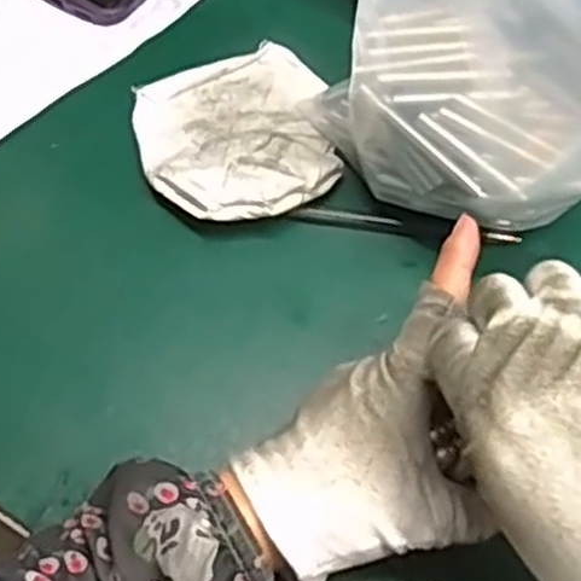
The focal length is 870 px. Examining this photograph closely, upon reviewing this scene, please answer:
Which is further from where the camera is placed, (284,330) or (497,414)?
(284,330)

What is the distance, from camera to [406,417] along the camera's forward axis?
1.038 feet

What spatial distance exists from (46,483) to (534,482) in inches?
8.39

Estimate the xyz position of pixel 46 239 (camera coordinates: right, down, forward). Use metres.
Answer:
(-0.122, -0.026, 0.439)

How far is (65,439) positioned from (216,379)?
70 mm

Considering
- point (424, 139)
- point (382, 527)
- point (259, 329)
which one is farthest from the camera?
point (259, 329)

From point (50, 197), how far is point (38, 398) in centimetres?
10.7

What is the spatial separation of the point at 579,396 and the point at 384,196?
0.603 feet

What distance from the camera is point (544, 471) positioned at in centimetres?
25.4

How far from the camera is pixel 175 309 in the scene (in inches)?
16.50

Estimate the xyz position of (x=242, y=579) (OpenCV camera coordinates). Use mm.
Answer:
(-16, 98, 311)

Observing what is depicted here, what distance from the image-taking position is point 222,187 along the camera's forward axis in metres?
0.417

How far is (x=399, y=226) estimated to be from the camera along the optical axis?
1.401 feet

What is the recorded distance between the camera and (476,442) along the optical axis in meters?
0.265

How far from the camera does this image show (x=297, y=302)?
0.415m

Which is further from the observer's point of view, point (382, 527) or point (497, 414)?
point (382, 527)

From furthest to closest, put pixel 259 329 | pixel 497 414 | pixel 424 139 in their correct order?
1. pixel 259 329
2. pixel 424 139
3. pixel 497 414

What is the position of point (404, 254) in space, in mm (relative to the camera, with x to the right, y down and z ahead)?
(55, -18, 421)

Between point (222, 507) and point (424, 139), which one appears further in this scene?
point (424, 139)

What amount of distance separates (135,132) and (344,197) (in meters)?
0.117

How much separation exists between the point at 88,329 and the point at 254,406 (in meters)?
0.088

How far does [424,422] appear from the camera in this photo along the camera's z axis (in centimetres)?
31.8

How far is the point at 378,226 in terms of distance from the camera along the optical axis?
43.0 centimetres
